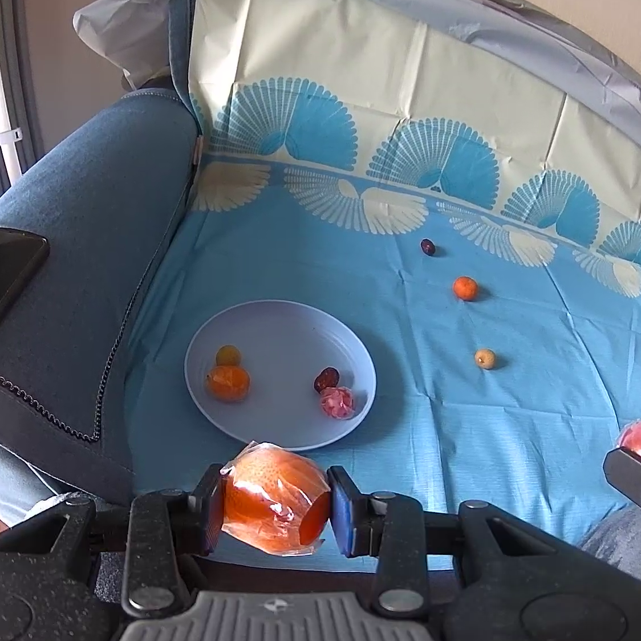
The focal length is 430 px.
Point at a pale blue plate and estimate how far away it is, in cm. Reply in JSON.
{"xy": [286, 340], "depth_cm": 47.9}
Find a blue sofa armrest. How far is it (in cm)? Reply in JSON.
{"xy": [39, 401], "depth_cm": 27.1}
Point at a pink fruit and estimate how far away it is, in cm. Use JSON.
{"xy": [337, 401], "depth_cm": 41.1}
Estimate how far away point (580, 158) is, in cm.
63.6
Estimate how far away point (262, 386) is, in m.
0.438
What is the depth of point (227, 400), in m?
0.418
